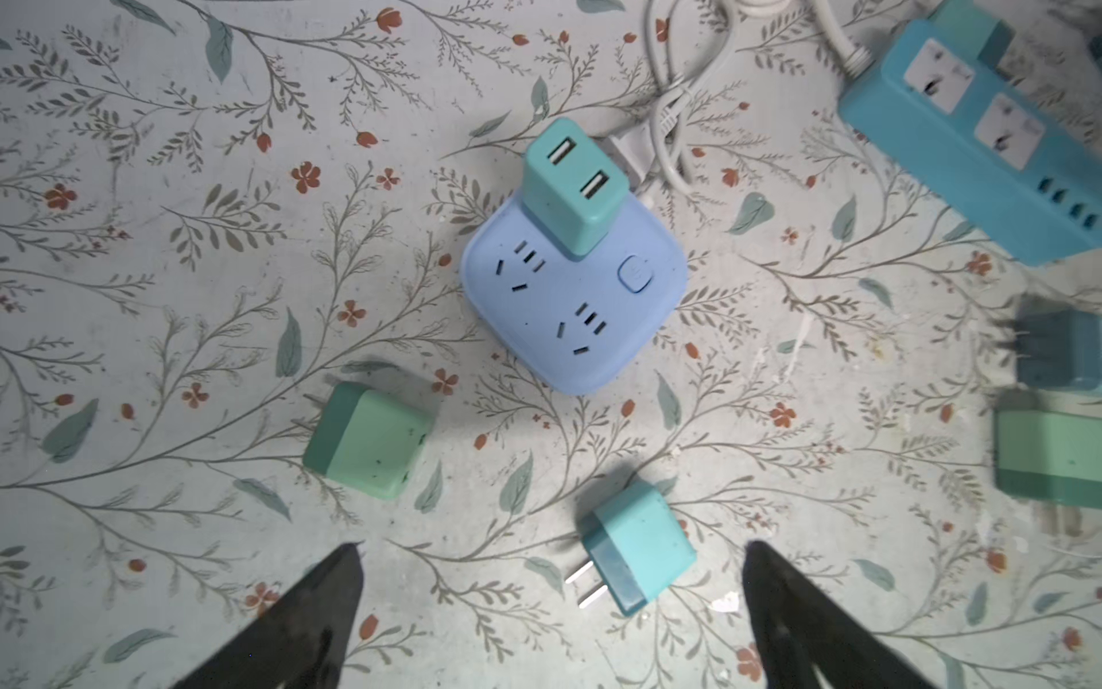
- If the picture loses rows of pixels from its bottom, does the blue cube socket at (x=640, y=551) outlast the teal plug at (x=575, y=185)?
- no
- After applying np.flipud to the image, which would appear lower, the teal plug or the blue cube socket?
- the teal plug
